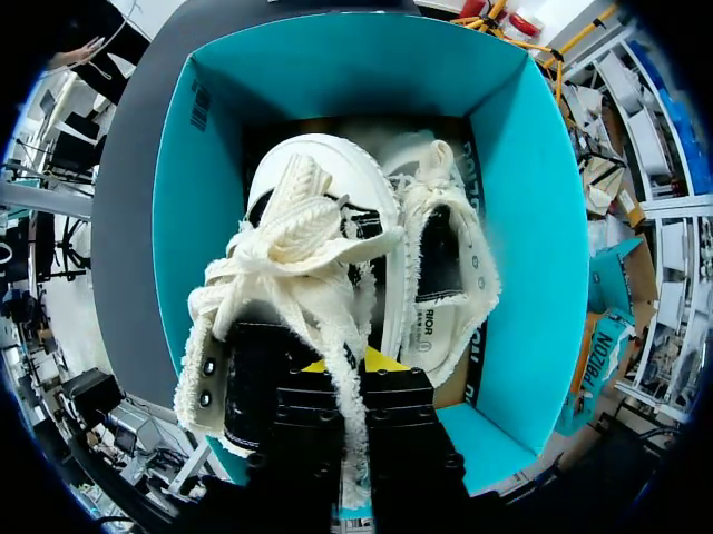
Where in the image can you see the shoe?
[295, 234]

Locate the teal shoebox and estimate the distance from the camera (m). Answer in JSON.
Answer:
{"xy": [524, 200], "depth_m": 0.169}

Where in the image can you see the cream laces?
(292, 261)

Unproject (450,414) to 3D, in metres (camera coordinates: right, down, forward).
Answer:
(0.121, 0.196, 0.244)

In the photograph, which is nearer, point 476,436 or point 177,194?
point 177,194

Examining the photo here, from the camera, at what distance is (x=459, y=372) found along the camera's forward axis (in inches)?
10.16

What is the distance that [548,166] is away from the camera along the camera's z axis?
0.132 metres

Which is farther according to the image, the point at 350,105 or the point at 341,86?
the point at 350,105

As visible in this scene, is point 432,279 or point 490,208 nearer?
point 432,279

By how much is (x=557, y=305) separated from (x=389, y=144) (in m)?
0.212

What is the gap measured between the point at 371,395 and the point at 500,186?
8.84 inches

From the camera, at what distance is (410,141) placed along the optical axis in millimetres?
195

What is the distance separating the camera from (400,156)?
197 millimetres

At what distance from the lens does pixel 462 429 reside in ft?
0.687

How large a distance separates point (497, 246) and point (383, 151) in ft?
0.495

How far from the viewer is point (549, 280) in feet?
0.483

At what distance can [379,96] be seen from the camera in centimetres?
19.9

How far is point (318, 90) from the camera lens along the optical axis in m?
0.182

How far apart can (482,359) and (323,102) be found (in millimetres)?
342

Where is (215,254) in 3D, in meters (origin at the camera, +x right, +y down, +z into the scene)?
(-0.107, -0.008, 0.154)
